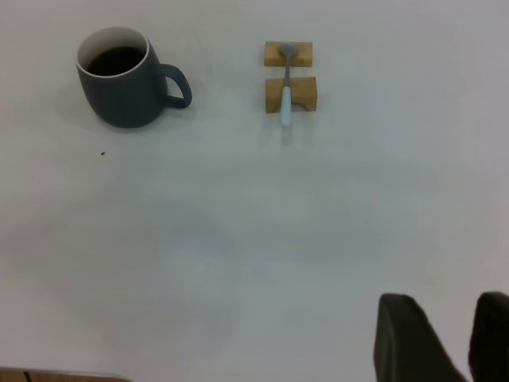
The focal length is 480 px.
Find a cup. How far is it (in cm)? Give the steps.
Pixel: (120, 96)
Edge pixels: (85, 93), (159, 61)
Size in pixels = √((159 − 85)² + (93 − 61)²) = 81 px
Actual size ≈ 9.0 cm
Depth = focal length × actual size / size in pixels = 480 × 9.0 / 81 = 53.3 cm
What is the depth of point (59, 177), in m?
0.546
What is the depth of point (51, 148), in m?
0.566
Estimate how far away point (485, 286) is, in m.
0.474
